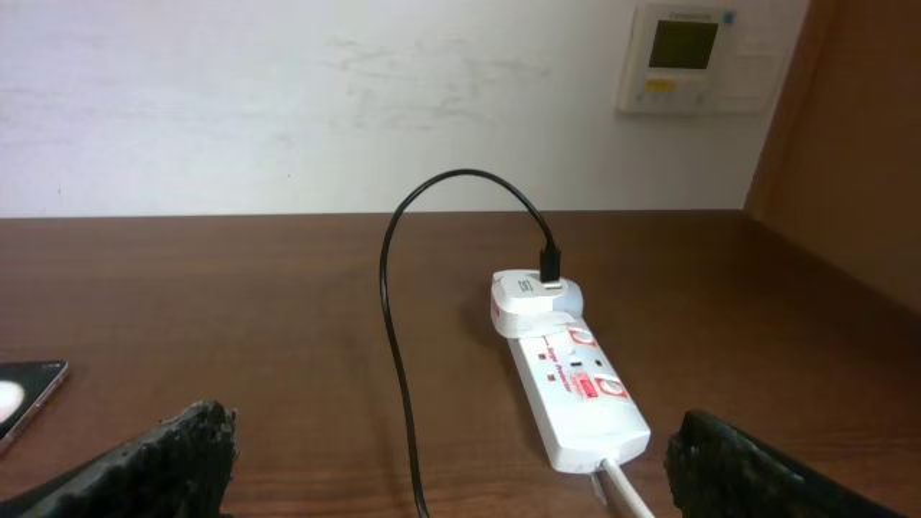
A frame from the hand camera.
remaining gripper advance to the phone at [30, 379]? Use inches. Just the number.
7.3
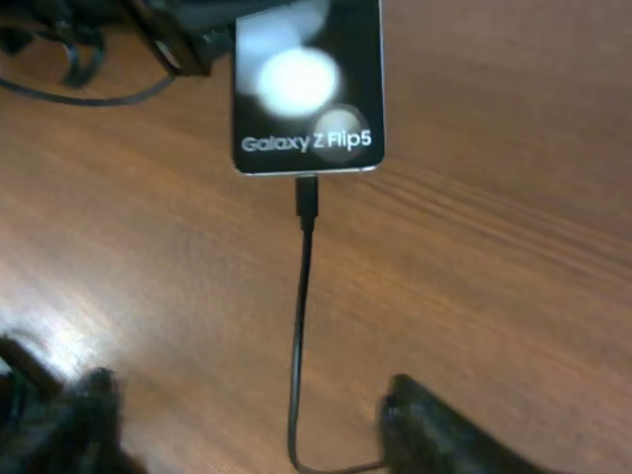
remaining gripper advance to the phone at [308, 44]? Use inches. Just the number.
6.0
